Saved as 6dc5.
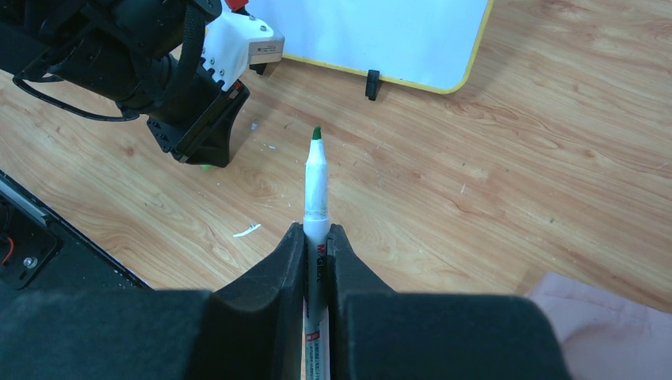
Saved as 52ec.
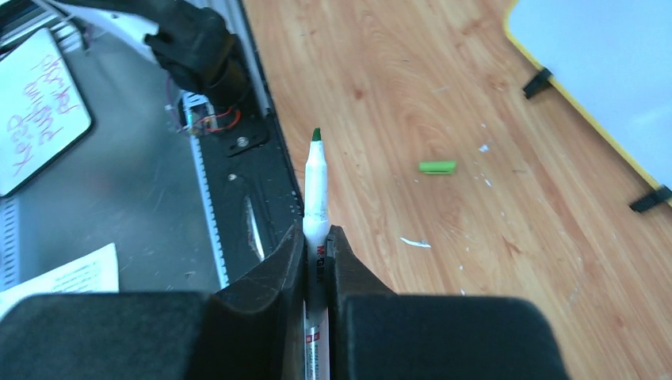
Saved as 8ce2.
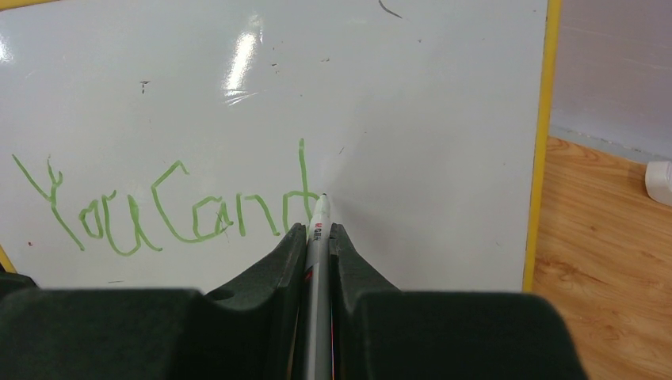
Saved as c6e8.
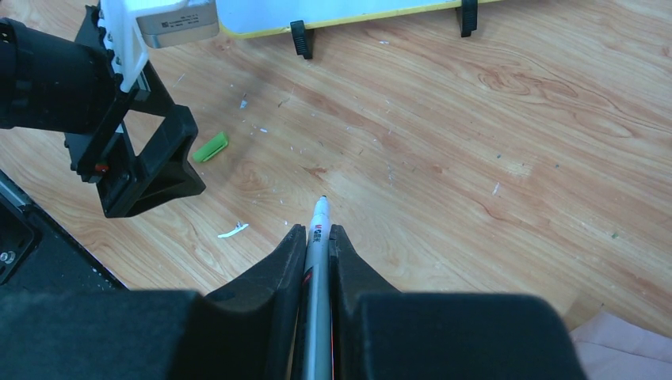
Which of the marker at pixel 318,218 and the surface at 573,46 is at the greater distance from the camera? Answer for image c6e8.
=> the surface at 573,46
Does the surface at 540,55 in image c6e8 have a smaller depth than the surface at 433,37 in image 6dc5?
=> yep
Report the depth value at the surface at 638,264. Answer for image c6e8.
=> 0.253 m
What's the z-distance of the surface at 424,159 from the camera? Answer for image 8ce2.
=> 0.174 m
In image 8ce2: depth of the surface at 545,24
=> 0.143 m
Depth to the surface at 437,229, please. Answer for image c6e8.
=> 0.291 m
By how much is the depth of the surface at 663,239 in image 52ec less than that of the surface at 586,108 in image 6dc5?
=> 0.051 m
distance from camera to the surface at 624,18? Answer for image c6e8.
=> 0.297 m
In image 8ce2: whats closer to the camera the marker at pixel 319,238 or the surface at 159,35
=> the marker at pixel 319,238
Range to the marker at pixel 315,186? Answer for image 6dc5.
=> 0.122 m
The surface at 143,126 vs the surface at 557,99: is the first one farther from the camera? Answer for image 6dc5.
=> yep
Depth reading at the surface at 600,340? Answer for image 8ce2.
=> 0.274 m
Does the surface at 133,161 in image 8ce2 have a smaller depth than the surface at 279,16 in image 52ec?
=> yep
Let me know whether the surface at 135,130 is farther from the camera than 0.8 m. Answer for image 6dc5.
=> nope
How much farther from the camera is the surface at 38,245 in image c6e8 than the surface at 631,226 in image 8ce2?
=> 0.063 m
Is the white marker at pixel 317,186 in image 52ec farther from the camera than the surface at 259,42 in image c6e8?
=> nope
